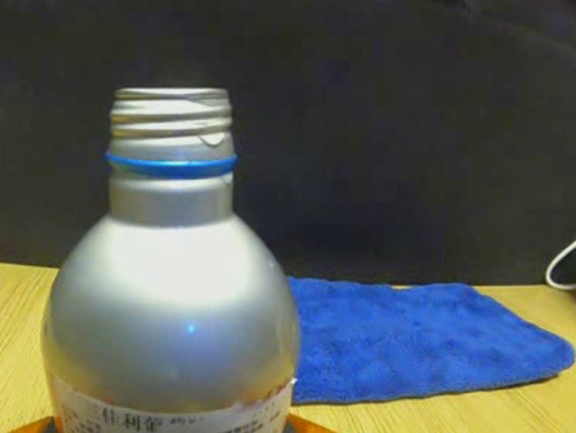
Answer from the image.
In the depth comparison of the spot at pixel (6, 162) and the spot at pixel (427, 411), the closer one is the spot at pixel (427, 411).
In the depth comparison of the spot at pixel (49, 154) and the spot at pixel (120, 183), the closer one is the spot at pixel (120, 183).
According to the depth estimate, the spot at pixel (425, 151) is 0.439 m from the camera.
